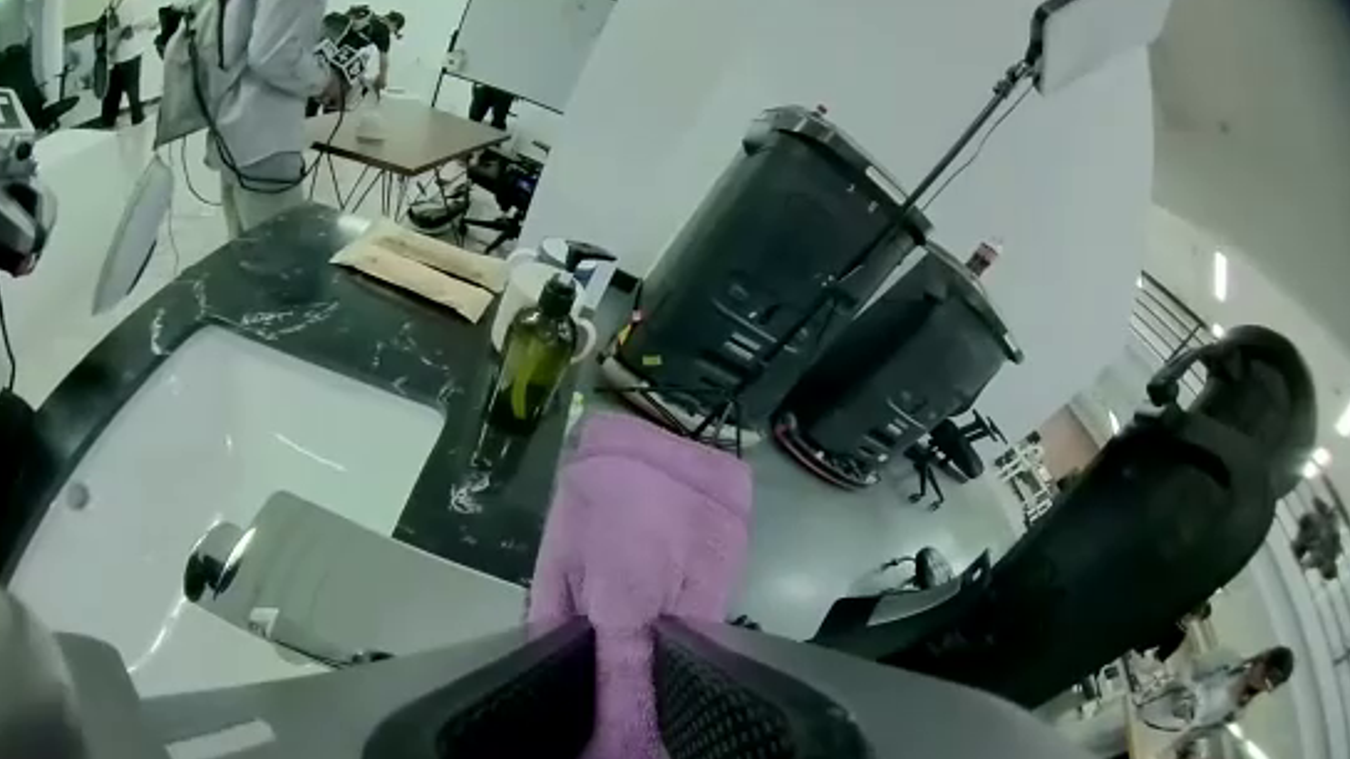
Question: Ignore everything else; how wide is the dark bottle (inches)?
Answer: 2.3 inches

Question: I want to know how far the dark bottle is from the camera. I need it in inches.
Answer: 11.5 inches

